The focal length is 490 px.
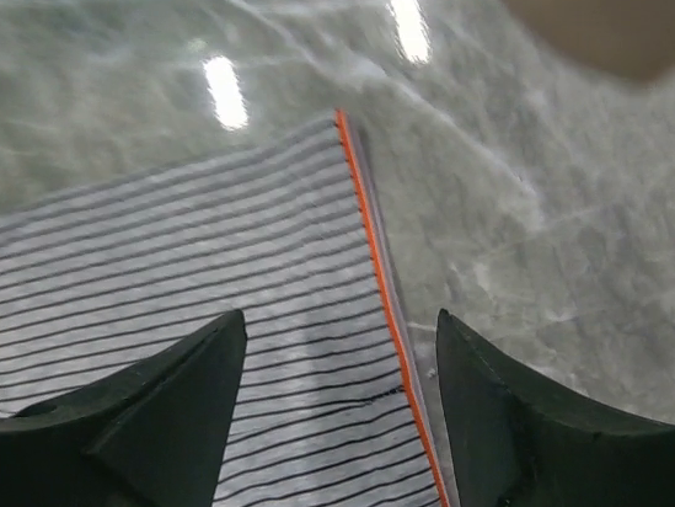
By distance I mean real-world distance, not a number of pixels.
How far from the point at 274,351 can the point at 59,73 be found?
5.94 inches

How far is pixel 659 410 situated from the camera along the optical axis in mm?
175

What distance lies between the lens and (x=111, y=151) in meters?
0.209

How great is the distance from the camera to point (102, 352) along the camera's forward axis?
210 mm

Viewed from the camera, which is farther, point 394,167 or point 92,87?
point 92,87

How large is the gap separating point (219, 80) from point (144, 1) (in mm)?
47

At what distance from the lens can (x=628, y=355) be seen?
0.579ft

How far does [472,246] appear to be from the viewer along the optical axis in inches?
7.29

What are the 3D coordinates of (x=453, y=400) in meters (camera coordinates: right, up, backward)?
(0.029, -0.037, -0.121)

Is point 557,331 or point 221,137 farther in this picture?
point 221,137

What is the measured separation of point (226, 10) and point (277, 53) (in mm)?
28

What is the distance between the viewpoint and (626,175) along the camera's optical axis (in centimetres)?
17.5

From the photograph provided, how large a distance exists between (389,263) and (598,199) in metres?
0.082

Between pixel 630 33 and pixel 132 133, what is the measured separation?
0.199 metres

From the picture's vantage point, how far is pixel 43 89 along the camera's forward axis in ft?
0.701

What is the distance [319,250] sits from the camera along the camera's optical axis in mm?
195

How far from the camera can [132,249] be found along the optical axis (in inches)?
8.17

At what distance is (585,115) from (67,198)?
21.4 centimetres

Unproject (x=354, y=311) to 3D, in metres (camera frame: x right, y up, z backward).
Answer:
(0.007, -0.023, -0.193)

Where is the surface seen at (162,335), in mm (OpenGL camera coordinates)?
(-73, -35, -205)

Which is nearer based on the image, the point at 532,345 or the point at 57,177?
the point at 532,345
